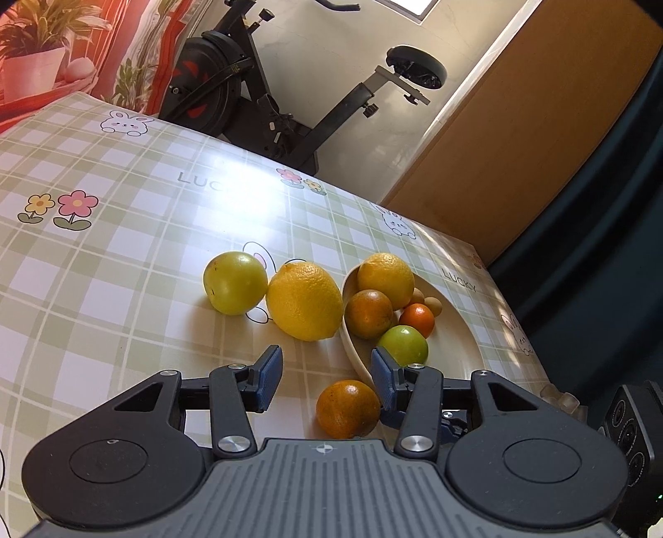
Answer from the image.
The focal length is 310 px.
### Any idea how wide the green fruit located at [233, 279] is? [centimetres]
Just about 4.5 centimeters.

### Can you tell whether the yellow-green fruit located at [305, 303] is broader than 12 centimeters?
nope

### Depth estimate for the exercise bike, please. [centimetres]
Maybe 96.9 centimeters.

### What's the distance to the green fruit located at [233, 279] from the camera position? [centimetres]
That's 20.3 centimeters.

